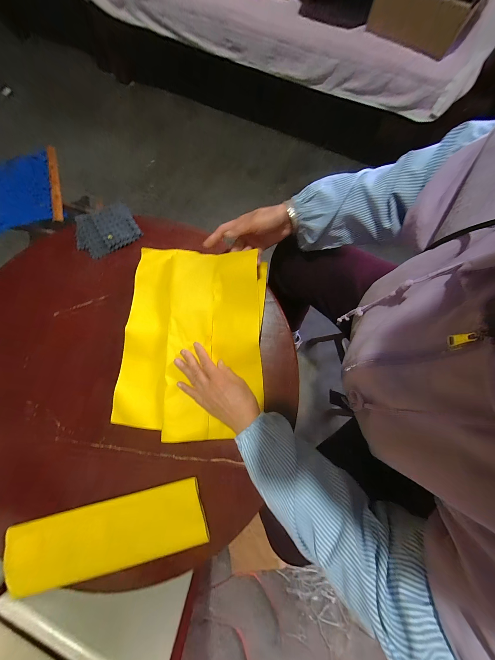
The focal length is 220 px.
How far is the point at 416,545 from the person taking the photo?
20.6 centimetres

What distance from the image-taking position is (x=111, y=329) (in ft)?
1.59

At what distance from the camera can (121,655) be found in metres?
0.41

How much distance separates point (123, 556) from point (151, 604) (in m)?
0.25

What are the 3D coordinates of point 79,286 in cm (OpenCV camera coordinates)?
(-37.5, -9.7, 48.4)

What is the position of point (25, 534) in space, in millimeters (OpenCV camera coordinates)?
(-400, 369, 393)

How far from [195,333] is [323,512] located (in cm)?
33.3

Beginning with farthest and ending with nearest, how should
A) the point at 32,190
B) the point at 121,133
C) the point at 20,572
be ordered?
the point at 121,133
the point at 32,190
the point at 20,572

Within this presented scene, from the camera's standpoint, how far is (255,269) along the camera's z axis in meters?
0.41

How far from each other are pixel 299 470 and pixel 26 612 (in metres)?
0.59

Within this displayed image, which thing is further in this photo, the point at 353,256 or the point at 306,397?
the point at 306,397

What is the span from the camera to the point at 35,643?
37.5cm

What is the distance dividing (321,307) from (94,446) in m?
0.58

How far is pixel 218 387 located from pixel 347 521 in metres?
0.24

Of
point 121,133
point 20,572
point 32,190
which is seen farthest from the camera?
point 121,133

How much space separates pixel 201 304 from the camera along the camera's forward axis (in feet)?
1.43

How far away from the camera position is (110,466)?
424mm

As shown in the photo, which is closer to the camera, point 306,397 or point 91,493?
point 91,493

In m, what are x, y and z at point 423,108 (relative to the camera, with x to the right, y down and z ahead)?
(0.656, -0.824, 0.811)

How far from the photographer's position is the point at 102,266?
1.602 feet

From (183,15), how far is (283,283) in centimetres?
125.4

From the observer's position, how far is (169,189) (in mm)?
1127

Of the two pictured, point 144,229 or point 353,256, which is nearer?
point 353,256
